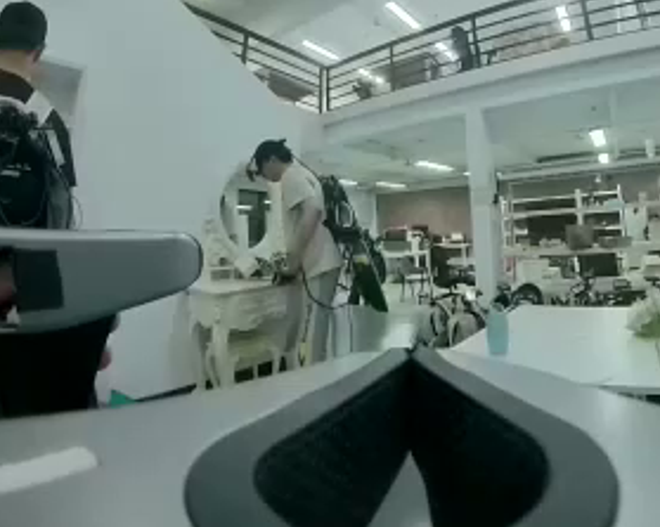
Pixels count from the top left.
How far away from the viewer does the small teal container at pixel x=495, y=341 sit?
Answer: Depth: 83.8 cm.
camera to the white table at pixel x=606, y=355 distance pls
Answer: The white table at pixel x=606, y=355 sits about 66.9 cm away.
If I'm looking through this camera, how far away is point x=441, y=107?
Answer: Around 368.4 cm.
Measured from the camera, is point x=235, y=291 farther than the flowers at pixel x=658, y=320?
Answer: Yes
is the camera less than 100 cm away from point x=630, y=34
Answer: No
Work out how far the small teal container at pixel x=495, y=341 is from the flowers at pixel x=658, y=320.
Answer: 41.8 cm or so.
